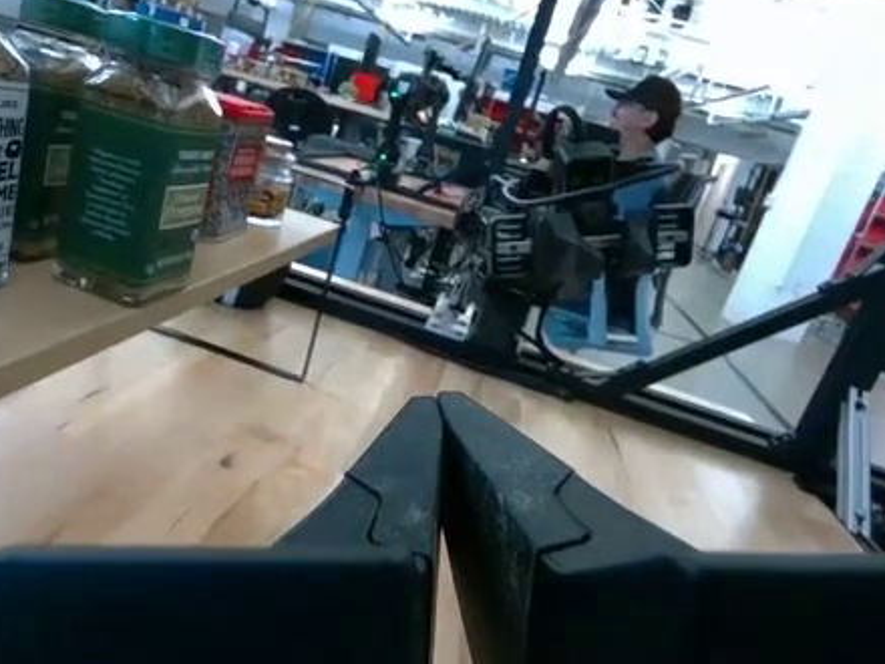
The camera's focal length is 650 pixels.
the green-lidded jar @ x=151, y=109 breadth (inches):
2.0
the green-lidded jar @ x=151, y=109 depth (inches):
9.4
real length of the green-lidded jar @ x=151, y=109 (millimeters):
106
